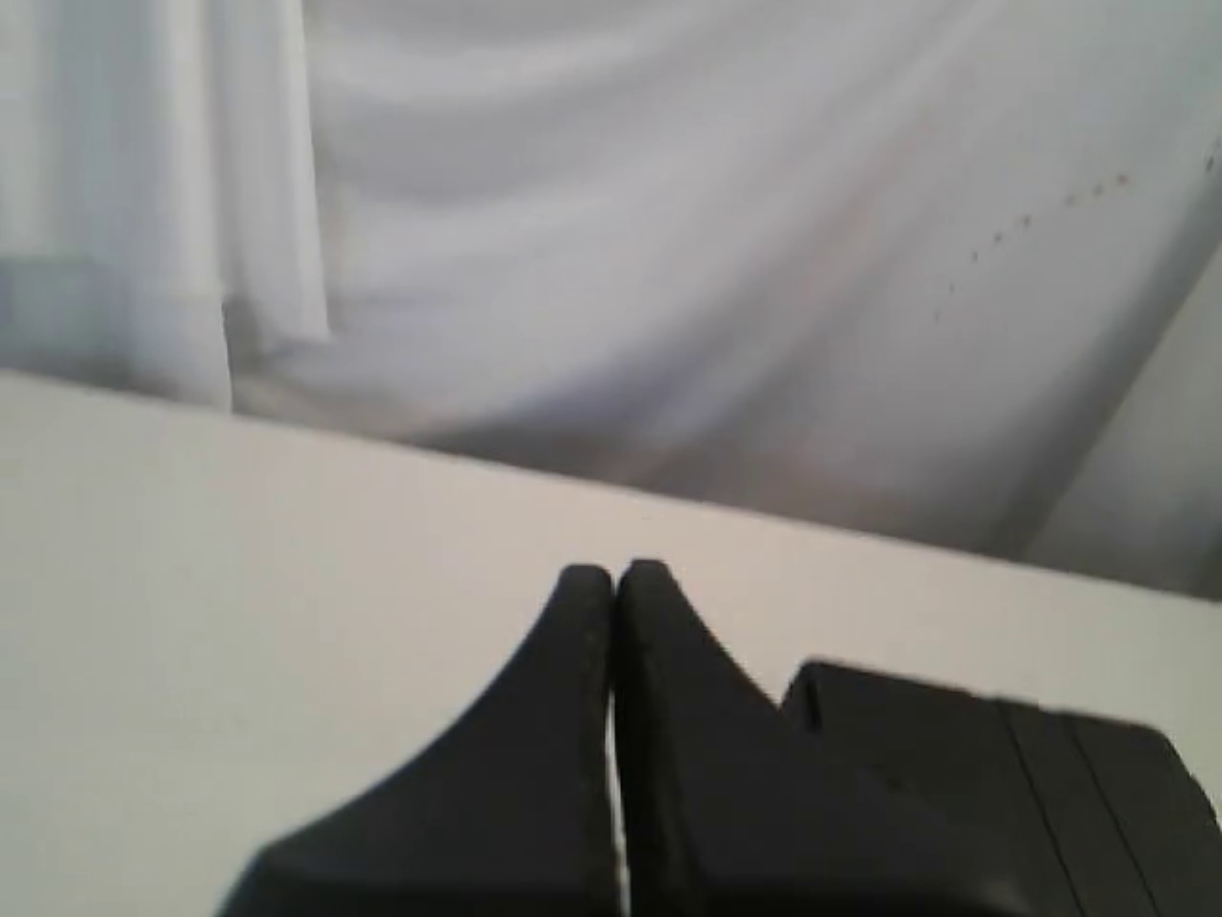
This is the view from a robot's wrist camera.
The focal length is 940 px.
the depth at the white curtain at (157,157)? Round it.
From where the picture was taken, the white curtain at (157,157) is about 0.73 m away.
